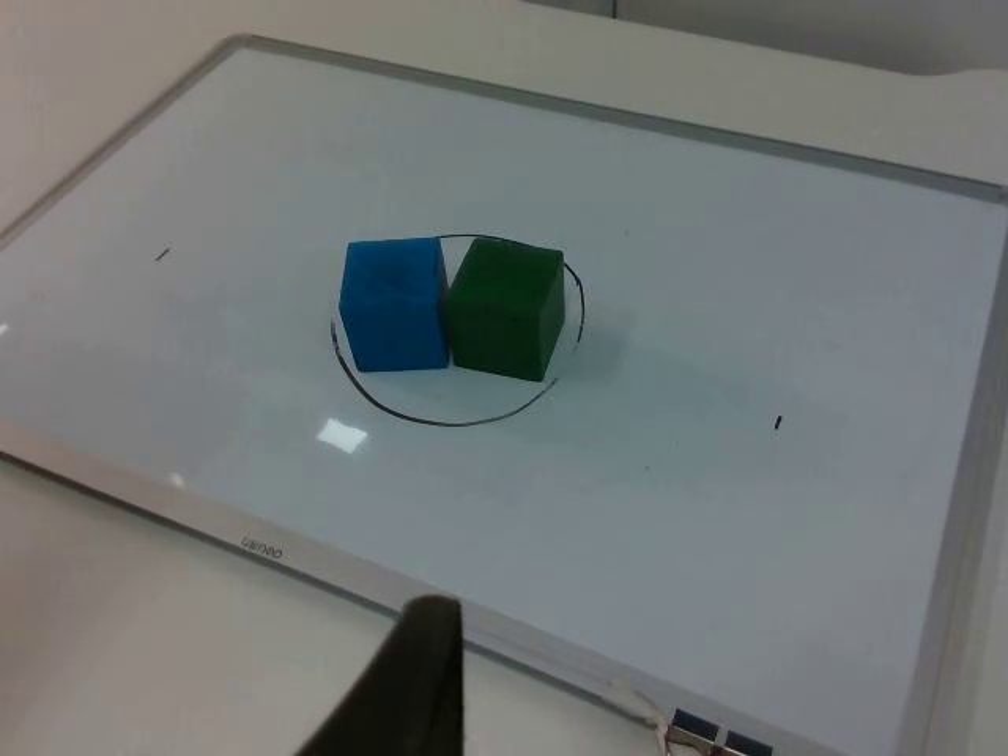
How wide is the blue cube at (394, 287), for grasping purposes?
[A] 5 cm
[B] 2 cm
[C] 11 cm
[D] 1 cm
[A] 5 cm
